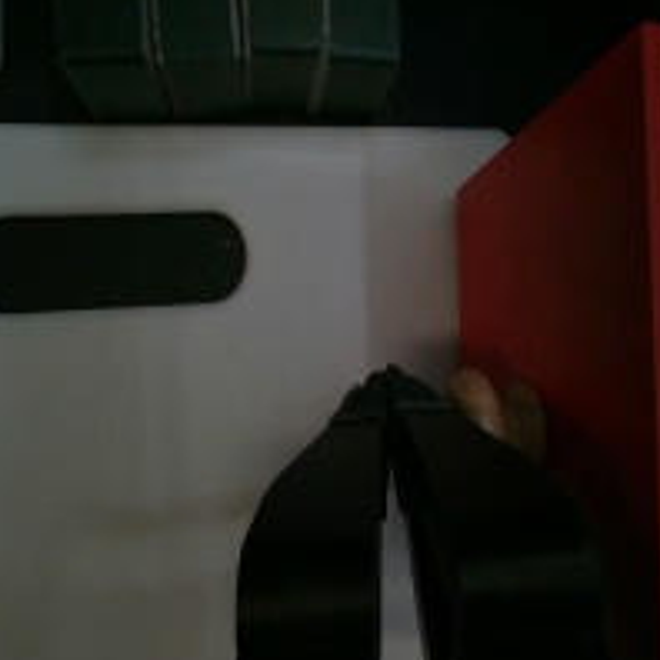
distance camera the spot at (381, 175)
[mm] About 206 millimeters.
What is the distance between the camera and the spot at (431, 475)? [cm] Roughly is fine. Depth: 9 centimeters.
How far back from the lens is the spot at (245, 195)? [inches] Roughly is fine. The depth is 8 inches.
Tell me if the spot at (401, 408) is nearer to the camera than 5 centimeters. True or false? False
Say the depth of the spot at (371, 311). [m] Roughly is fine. Looks like 0.20 meters.
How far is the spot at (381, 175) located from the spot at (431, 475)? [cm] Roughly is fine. ~13 centimeters
